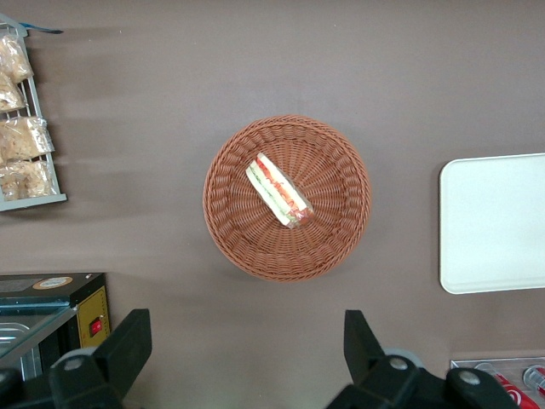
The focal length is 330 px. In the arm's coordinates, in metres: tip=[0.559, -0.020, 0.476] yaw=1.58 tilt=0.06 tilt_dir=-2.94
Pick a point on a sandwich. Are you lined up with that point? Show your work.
Sandwich: at (278, 191)
Spot straight below the gripper: (269, 209)
Gap right in the picture ≈ 0.016 m
Gap up in the picture ≈ 0.039 m
Picture right, in the arm's axes = (cos(yaw), sin(yaw)) = (cos(1.58), sin(1.58)) = (-0.009, 1.000)
Picture up, in the arm's axes = (-sin(yaw), cos(yaw)) = (-1.000, -0.009)
Move = gap right · picture right + gap up · picture up = 0.016 · (-0.009, 1.000) + 0.039 · (-1.000, -0.009) = (-0.039, 0.016) m
Target = tip + move = (0.559, -0.020) + (-0.039, 0.016) = (0.520, -0.004) m
Distance to move = √((-0.039)² + 0.016²) = 0.042 m
Lined up (within 0.02 m)? 0.042 ≥ 0.02, so no
